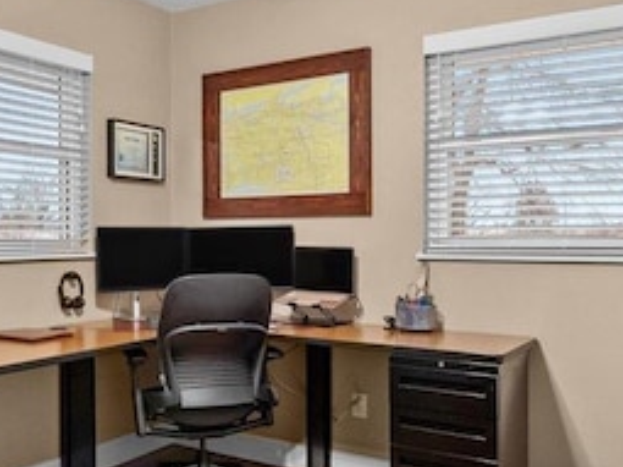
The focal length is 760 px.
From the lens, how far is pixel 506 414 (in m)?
3.12

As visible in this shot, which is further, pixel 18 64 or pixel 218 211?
pixel 218 211

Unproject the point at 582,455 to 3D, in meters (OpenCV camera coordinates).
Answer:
(1.08, 0.93, 3.46)

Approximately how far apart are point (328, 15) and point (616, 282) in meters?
1.81

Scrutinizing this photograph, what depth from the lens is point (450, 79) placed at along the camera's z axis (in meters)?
3.74

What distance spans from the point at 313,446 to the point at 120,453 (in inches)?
39.5

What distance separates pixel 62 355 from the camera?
2625 mm

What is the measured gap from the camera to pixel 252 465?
400 cm

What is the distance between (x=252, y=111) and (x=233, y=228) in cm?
70

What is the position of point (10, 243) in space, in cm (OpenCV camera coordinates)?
(-137, 4, 325)

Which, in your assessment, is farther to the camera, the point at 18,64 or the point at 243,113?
the point at 243,113

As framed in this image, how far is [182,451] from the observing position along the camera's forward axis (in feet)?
13.6

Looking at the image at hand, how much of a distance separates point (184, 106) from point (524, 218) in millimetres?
1916

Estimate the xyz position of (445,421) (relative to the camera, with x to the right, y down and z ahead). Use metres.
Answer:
(0.48, 0.72, 3.08)

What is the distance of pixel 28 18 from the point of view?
3.34 meters

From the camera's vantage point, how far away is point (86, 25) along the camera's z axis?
3707 mm

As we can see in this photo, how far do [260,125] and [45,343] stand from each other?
6.03 feet

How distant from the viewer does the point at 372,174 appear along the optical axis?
3.88 metres

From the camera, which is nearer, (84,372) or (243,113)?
(84,372)

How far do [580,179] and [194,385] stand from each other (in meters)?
1.82

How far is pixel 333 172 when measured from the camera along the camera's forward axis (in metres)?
3.98
